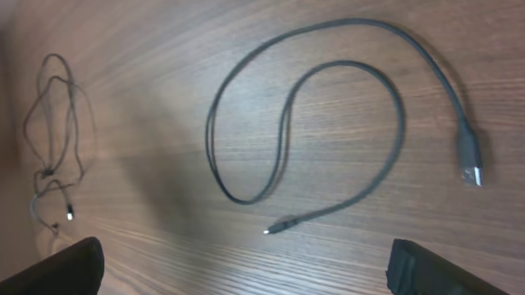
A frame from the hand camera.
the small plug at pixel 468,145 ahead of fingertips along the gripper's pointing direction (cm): 12.7
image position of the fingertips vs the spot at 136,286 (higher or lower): higher
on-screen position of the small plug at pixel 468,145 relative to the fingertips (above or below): above
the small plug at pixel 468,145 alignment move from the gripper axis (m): right by 0.158; down by 0.021
